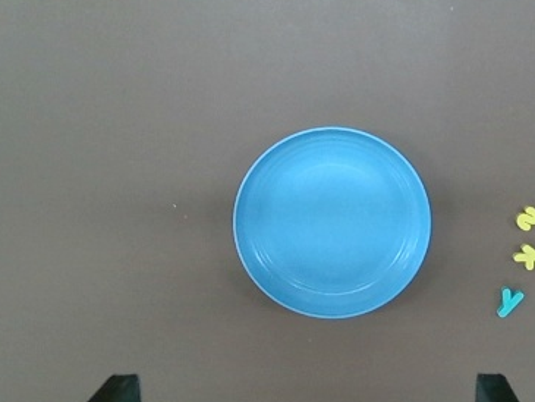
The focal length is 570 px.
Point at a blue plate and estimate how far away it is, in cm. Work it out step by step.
Position in the image: (333, 223)
Endpoints: (233, 223), (430, 223)
Size in pixels = 430 - 233 = 197 px
True size ≈ 19.7 cm
Distance from the camera = focal length · true size / size in pixels = 570 · 19.7 / 197 = 57.0 cm
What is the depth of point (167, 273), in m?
0.602
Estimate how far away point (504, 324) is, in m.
0.615
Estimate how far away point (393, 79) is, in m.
0.574
